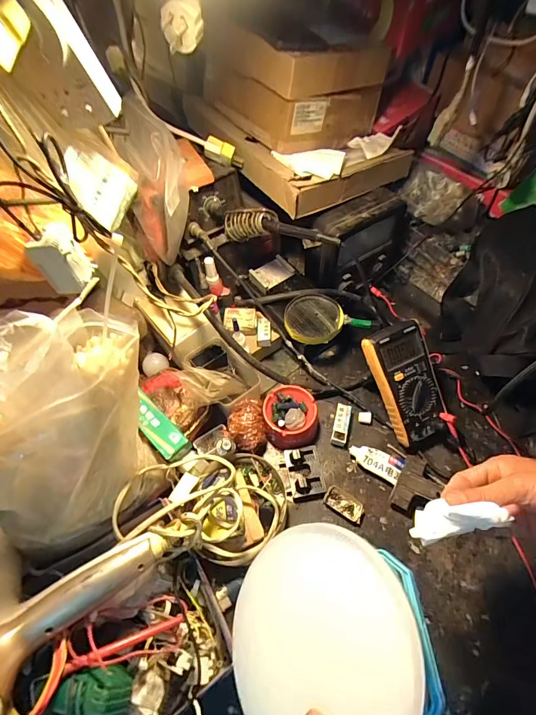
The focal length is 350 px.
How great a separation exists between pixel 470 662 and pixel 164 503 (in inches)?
15.33

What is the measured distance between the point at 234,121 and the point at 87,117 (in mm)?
349

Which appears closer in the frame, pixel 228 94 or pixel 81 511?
pixel 81 511

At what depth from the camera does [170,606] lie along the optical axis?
37.9 cm

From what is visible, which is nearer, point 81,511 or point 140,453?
point 81,511

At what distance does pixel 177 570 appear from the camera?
1.380 ft

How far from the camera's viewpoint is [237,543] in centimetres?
43.0

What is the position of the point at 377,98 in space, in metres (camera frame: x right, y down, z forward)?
(0.175, -0.412, 0.559)

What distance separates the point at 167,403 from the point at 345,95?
52.4 cm

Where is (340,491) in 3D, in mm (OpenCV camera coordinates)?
(99, 182, 479)

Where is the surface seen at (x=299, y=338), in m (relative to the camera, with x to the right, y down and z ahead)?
(0.050, -0.030, 0.553)

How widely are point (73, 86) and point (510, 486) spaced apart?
0.517 meters

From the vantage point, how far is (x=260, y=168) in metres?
0.532

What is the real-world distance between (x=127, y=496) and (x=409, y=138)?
729mm

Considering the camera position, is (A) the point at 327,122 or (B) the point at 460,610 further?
(A) the point at 327,122

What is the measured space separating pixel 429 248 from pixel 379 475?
0.425m

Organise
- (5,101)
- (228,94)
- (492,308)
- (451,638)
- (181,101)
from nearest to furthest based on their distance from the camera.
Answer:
1. (5,101)
2. (451,638)
3. (492,308)
4. (228,94)
5. (181,101)

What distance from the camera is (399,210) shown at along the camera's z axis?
0.567m

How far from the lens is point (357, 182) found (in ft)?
1.783

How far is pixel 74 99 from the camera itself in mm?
310

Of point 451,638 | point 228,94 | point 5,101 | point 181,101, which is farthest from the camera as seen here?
point 181,101

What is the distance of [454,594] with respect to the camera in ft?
1.376

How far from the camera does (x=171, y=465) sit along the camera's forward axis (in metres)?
0.450
